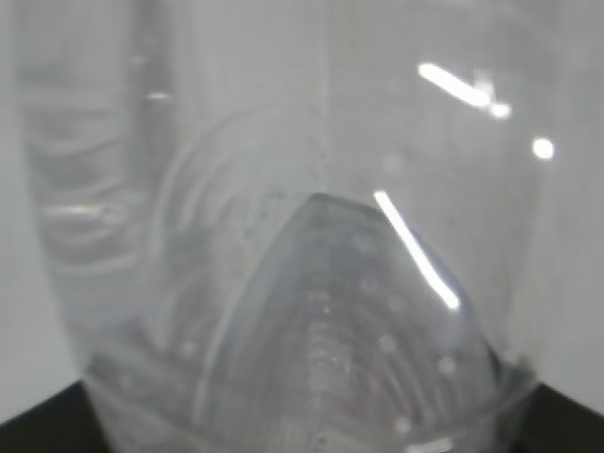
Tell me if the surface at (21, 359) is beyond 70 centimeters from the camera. Nope.
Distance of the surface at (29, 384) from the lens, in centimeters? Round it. 32 centimeters.
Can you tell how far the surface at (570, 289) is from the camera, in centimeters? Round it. 34 centimeters.
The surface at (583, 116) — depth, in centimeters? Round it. 37 centimeters.
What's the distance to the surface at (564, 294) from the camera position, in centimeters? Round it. 34 centimeters.
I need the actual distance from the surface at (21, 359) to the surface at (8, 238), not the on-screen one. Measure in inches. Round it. 3 inches.
